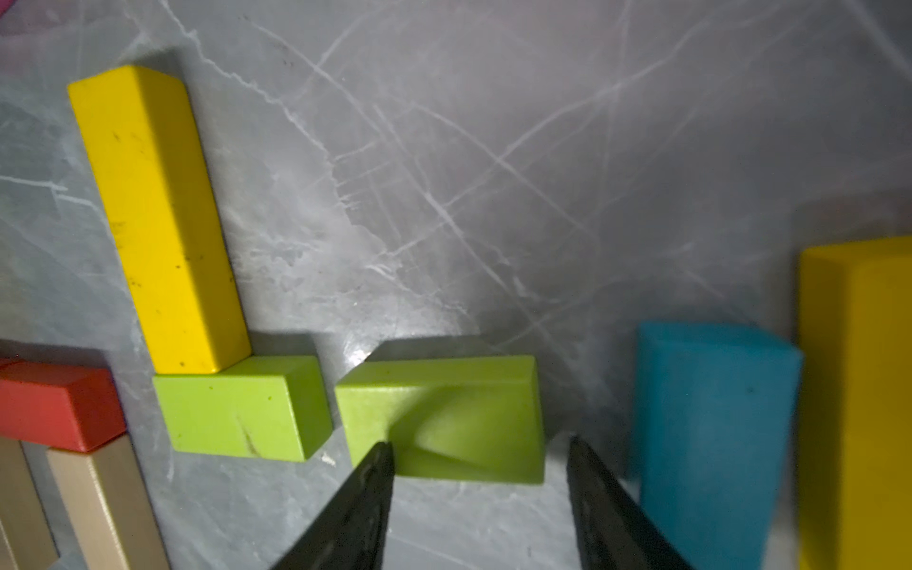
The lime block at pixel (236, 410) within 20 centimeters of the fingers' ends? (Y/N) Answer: Y.
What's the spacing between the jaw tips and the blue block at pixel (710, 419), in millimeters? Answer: Around 64 millimeters.
